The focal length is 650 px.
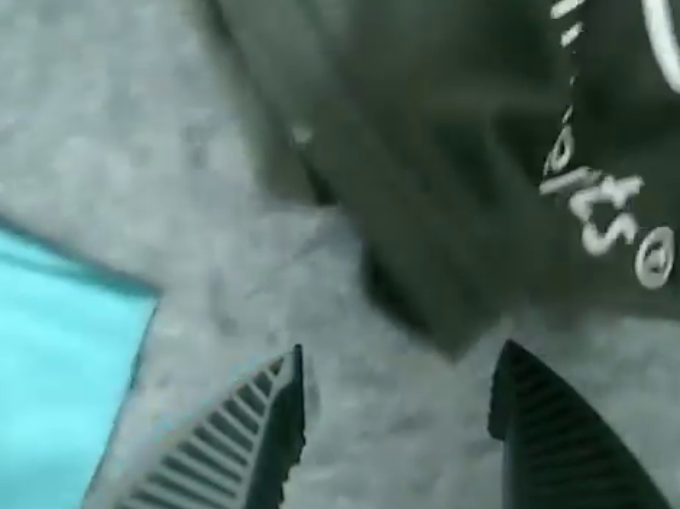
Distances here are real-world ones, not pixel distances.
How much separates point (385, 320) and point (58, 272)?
8.9cm

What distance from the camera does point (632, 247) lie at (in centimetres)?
18.6

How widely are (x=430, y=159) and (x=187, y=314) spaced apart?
0.263 ft

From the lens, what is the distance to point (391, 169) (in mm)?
180

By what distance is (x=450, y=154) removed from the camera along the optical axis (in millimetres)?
180

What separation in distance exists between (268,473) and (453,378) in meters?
0.098

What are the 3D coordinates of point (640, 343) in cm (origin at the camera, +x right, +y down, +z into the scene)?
(8.9, 2.6, 19.0)

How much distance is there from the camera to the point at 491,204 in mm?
182

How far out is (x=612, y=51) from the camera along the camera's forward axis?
7.03 inches

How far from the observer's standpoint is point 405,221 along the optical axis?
7.14 inches

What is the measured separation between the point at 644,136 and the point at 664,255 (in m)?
0.035

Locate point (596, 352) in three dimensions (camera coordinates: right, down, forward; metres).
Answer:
(0.076, 0.029, 0.190)

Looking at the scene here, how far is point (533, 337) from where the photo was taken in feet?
0.619

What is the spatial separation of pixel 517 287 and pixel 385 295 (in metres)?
0.038

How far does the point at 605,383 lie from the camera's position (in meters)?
0.192

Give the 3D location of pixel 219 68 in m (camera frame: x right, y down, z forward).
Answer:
(-0.032, -0.049, 0.175)

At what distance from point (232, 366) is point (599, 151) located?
0.395 feet

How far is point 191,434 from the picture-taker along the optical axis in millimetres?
102
